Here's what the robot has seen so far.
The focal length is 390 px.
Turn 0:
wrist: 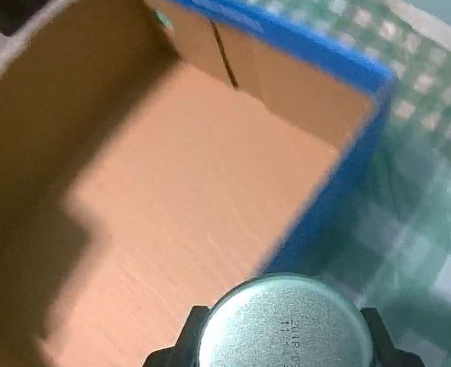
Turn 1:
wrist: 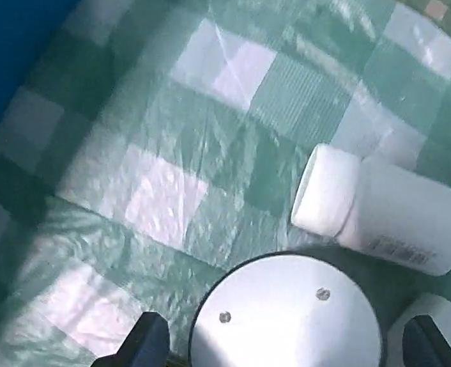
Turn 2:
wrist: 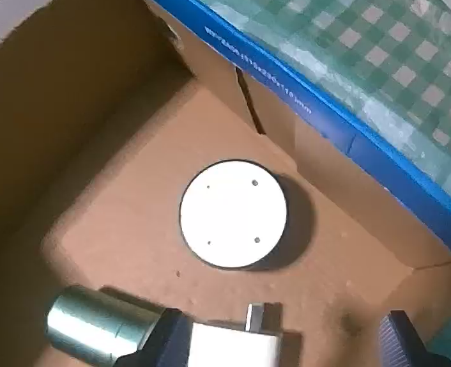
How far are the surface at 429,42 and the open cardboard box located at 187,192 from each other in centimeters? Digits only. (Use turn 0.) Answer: 63.5
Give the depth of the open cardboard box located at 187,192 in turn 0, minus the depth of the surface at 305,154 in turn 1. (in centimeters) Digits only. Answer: 14.7
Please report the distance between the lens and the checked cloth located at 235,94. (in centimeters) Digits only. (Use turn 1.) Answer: 15.2
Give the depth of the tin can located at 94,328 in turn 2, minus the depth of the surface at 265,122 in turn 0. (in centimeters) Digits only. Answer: -10.5
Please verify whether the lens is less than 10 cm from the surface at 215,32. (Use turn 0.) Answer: no
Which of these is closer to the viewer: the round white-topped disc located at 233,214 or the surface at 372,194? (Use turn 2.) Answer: surface at 372,194
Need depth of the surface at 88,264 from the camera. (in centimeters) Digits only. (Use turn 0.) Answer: 29.3
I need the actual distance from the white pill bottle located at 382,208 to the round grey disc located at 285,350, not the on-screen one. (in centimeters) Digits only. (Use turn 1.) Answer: 5.2
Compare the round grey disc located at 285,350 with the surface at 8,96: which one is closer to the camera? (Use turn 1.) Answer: round grey disc located at 285,350
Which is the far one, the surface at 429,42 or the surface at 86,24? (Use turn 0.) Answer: surface at 429,42
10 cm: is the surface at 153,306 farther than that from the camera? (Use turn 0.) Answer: yes
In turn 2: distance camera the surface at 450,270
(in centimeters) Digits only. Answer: 13.7
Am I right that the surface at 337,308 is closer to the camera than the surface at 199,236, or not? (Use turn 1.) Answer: yes
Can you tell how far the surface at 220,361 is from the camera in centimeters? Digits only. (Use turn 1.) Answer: 10.8
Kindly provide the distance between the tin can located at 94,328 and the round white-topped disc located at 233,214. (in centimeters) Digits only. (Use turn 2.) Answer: 9.9
